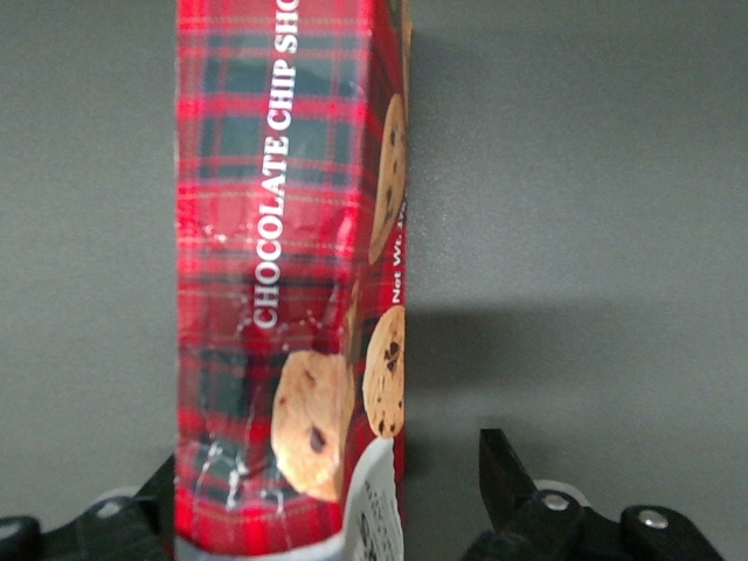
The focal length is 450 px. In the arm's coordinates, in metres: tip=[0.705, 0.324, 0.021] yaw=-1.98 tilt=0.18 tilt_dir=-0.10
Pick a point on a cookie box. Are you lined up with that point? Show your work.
Cookie box: at (292, 92)
Where the gripper would land: (343, 431)
Error right in the picture ≈ 0.001 m
Error up in the picture ≈ 0.088 m
Picture right, in the arm's axes = (cos(yaw), sin(yaw)) = (cos(-1.98), sin(-1.98)) = (-0.398, -0.917)
Picture up, in the arm's axes = (-sin(yaw), cos(yaw)) = (0.917, -0.398)
Move = error right × picture right + error up × picture up = 0.001 × (-0.398, -0.917) + 0.088 × (0.917, -0.398) = (0.080, -0.036) m
Goal = tip + move = (0.705, 0.324) + (0.080, -0.036) = (0.785, 0.288) m
Distance to move = √(0.080² + (-0.036)²) = 0.088 m
Lined up (within 0.02 m)? 0.088 ≥ 0.02, so no
